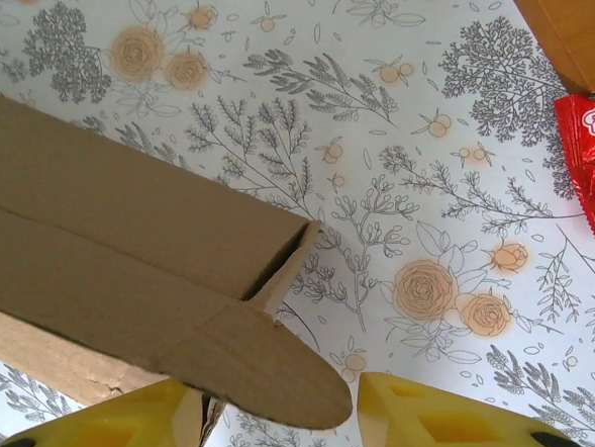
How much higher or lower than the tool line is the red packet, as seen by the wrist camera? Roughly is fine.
The red packet is 5 cm up.

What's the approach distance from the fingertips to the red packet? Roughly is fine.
Approx. 17 cm.

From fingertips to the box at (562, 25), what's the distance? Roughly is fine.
Around 26 cm, I'd say.

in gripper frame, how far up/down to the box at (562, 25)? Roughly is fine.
Move 9 cm up.

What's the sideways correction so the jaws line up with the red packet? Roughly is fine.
Just about 18 cm right.

